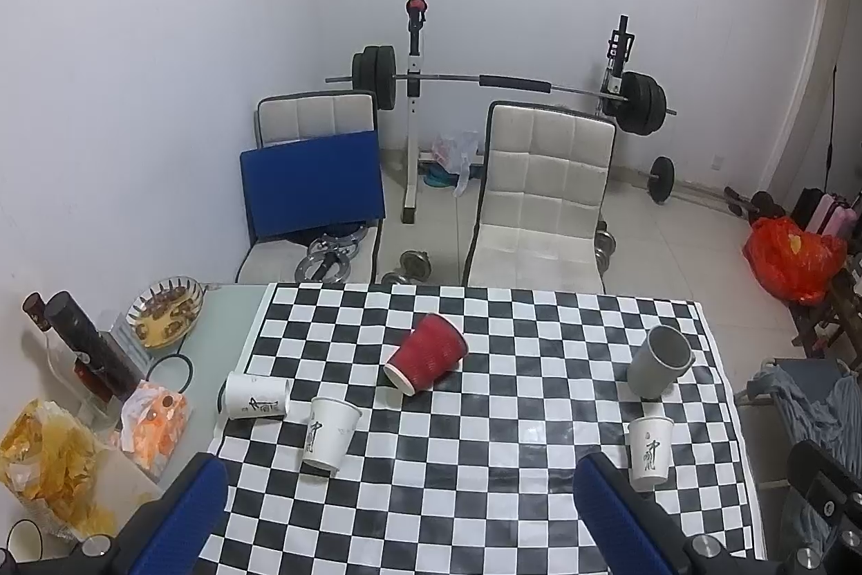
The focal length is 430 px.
Told to pick the object farther left in the photo, which should the robot choose: the white paper cup at column 256, row 396 or the red cup at column 427, row 351?
(A) the white paper cup
(B) the red cup
(A)
If a divider were set up midway between the dark bottle at column 85, row 340 and the red cup at column 427, row 351, which compartment would the dark bottle at column 85, row 340 end up in, from the camera's view: left or right?
(A) right
(B) left
(B)
Pushing the white paper cup at column 256, row 396 in a straight line until it touches the dark bottle at column 85, row 340: which way does the white paper cup at column 256, row 396 travel in the camera's view, left or right?
(A) left
(B) right
(A)
Suppose you trimmed away the right half of the picture. Would most of the bowl at column 168, row 312 remain?
(A) yes
(B) no
(A)
To get rid of the part of the bowl at column 168, row 312 with a single half-width crop, which side should I cut away, right or left?
(A) left
(B) right
(A)
